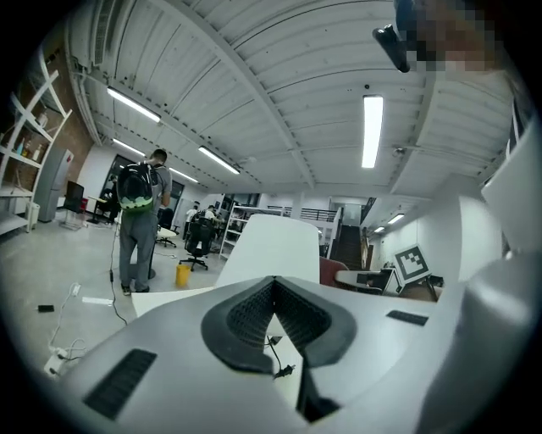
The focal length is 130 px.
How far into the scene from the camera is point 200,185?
5.02 m

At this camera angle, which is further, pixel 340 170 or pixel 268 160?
pixel 268 160

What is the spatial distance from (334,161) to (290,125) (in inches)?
47.70

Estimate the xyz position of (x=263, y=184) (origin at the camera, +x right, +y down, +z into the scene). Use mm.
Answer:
(-284, -1121, 4453)

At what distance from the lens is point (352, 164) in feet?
7.55

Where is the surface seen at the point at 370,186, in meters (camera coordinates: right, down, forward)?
(2.500, -0.755, 2.719)

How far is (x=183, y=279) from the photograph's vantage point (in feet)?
5.37

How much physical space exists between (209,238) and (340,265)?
2816 millimetres

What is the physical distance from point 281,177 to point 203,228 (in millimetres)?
2562

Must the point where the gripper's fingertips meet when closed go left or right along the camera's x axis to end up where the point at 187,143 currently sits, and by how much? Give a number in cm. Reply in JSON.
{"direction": "left", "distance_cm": 227.2}

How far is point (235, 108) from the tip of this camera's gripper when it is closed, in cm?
248.1

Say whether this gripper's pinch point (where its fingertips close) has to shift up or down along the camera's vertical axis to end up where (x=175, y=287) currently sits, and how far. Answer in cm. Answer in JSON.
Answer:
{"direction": "down", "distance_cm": 103.7}

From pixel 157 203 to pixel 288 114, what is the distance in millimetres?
2119

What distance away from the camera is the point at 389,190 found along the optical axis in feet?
7.91

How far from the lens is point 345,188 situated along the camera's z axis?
120.52 inches

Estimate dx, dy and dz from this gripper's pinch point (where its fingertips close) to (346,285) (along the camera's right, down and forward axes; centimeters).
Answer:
(14.9, 9.2, 11.5)

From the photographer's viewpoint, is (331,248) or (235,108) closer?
(235,108)

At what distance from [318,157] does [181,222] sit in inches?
211.80

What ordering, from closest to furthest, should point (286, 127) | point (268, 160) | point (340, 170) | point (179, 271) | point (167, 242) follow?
1. point (179, 271)
2. point (286, 127)
3. point (340, 170)
4. point (268, 160)
5. point (167, 242)

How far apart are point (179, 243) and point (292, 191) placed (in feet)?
14.01

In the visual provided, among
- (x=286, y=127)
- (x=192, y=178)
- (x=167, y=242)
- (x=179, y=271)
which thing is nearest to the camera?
(x=179, y=271)

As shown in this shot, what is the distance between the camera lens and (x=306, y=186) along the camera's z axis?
3.63 metres

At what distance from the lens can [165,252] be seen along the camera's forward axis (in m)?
2.69

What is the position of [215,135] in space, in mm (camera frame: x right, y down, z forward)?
(-1236, -1775, 2401)

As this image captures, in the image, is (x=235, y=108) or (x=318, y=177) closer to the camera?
(x=235, y=108)

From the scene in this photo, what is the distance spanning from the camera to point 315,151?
2314 mm

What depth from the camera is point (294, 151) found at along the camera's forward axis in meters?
2.18
